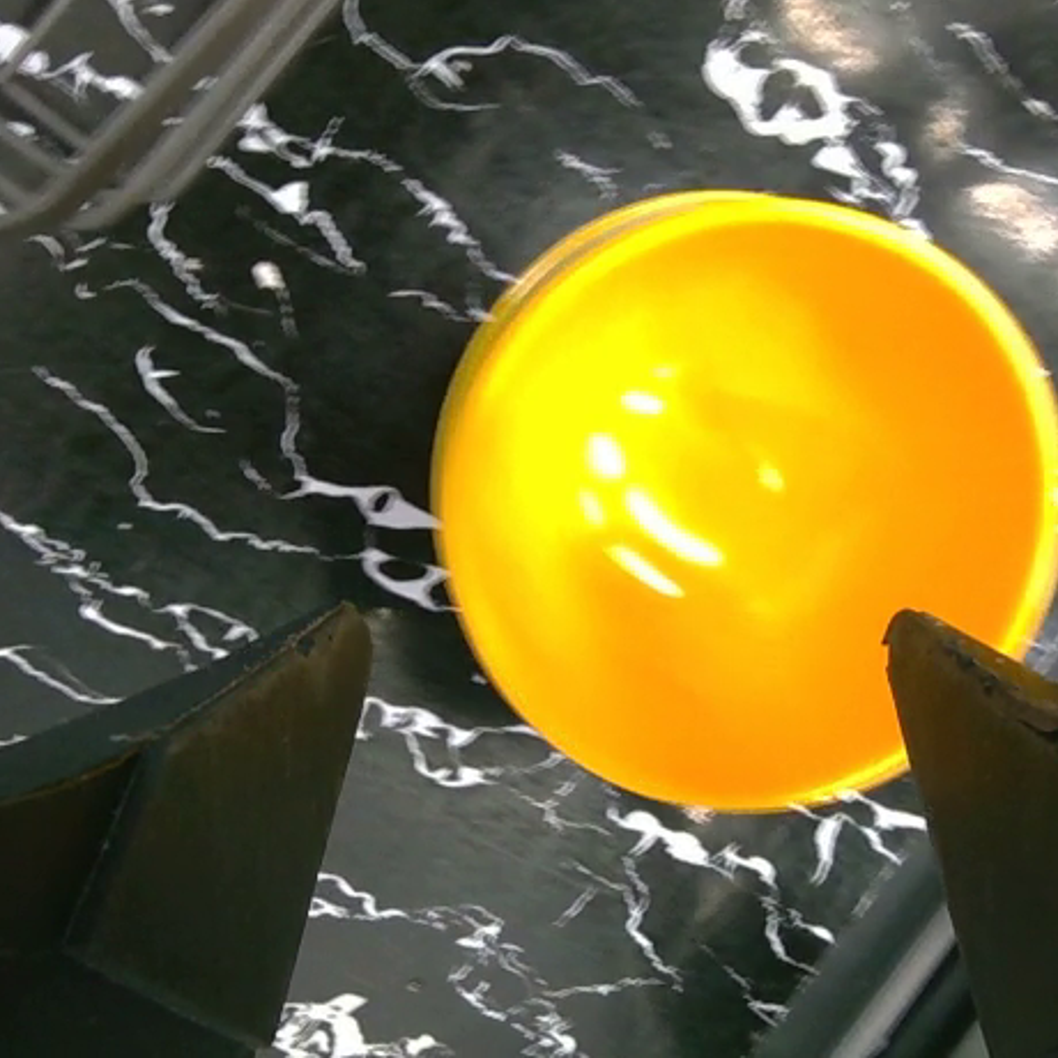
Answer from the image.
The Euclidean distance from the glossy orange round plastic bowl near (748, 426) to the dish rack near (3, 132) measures 196 mm.
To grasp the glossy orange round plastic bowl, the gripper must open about 112 mm.
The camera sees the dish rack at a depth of 217 mm.
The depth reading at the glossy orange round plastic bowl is 190 mm.
